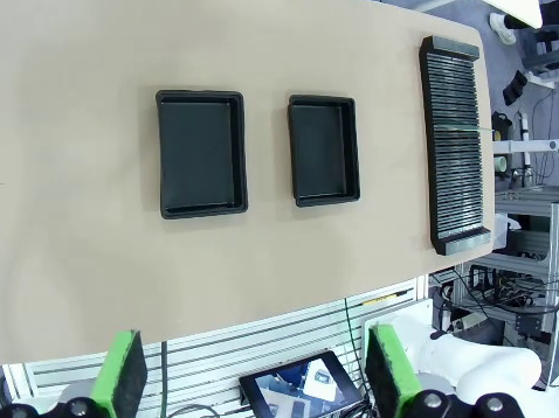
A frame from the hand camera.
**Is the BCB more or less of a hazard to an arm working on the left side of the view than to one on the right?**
less

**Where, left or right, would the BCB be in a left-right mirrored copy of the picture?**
left

